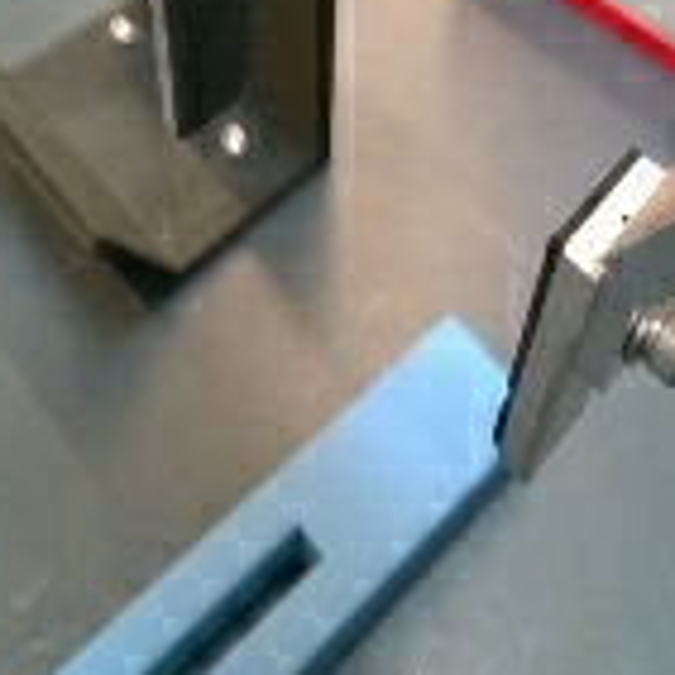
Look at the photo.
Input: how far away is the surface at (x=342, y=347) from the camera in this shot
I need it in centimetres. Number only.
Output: 25.8
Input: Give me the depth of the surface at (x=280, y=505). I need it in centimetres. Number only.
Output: 20.9
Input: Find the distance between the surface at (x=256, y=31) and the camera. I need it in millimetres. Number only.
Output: 294
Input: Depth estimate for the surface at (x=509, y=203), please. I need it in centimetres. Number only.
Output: 29.7
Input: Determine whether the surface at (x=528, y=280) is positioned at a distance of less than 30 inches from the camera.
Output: yep
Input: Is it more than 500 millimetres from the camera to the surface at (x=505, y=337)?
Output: nope
